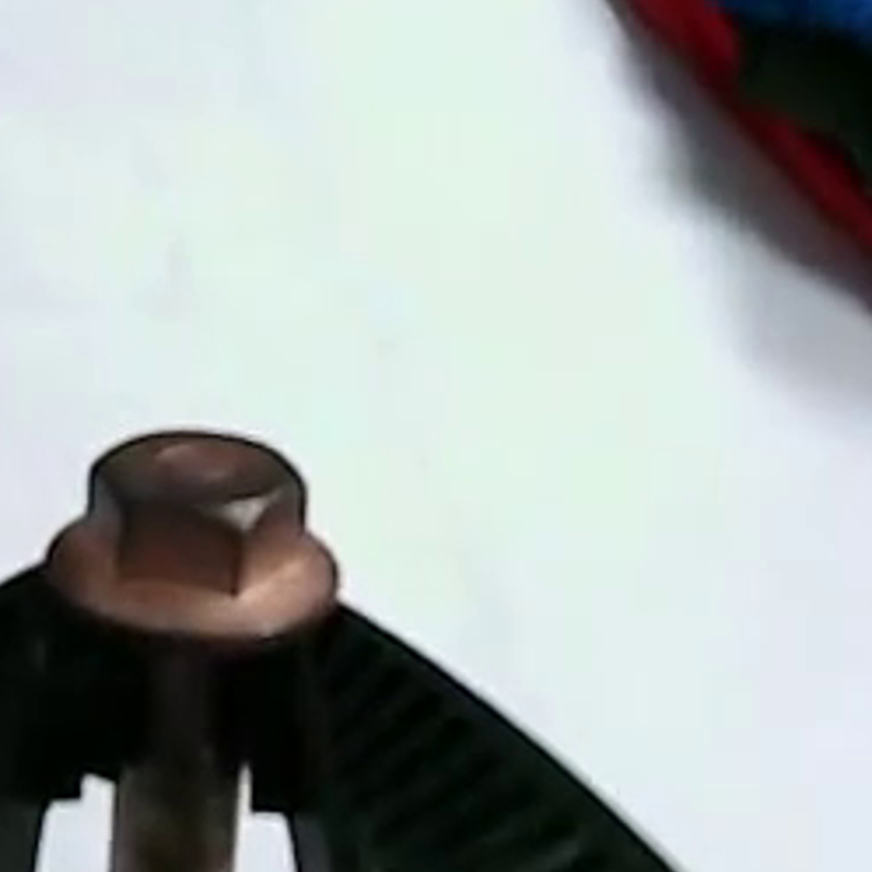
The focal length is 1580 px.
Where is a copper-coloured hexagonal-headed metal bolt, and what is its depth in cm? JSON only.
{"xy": [190, 544], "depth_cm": 11.9}
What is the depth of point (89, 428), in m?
0.333
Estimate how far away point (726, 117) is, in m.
0.473
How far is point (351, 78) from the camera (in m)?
0.416
